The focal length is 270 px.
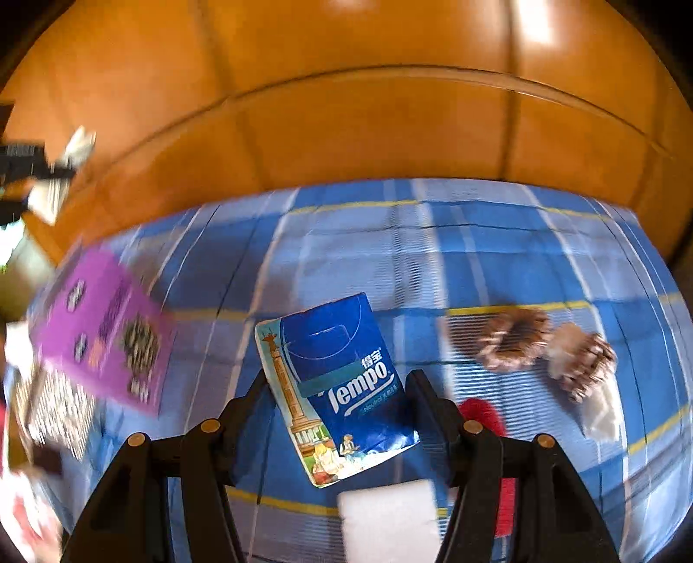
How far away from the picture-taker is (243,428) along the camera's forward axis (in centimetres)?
7.6

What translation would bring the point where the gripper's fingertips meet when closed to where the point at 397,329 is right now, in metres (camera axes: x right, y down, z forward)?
(0.046, -0.015, 0.084)

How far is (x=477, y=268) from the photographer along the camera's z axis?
23.5cm

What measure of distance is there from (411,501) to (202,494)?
0.129 meters

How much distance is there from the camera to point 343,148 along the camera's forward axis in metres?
0.345

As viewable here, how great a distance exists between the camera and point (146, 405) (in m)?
0.176

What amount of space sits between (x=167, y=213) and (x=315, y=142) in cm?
34.0

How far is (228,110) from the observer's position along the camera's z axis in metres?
0.290

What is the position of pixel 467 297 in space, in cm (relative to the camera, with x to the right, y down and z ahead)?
(11.3, -0.4, 21.9)

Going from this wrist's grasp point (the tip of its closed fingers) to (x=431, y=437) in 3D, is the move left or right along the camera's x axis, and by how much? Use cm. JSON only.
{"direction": "right", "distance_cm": 3.1}

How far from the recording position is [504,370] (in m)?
0.173

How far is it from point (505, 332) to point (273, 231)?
27.6cm

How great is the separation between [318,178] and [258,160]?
0.102m

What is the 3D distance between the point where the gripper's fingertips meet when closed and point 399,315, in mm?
107

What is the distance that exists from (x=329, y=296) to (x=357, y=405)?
15.3 centimetres

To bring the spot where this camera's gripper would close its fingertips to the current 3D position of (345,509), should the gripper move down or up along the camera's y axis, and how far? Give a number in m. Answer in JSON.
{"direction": "down", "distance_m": 0.091}

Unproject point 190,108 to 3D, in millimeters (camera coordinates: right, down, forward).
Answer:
(-228, -295, 277)

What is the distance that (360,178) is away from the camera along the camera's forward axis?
382 millimetres

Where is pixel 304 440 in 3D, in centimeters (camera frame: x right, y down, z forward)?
(-1.4, 5.3, 9.3)

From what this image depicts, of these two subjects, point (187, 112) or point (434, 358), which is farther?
point (187, 112)

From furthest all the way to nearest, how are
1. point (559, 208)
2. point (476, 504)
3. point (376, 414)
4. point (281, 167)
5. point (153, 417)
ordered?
point (281, 167) > point (559, 208) > point (153, 417) > point (376, 414) > point (476, 504)

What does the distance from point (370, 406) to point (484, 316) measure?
0.513ft

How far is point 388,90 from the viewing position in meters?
0.266

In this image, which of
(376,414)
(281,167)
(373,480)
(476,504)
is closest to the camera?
(476,504)

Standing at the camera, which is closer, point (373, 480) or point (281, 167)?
point (373, 480)

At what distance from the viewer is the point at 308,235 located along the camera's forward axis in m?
0.300

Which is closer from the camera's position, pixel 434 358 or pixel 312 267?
pixel 434 358
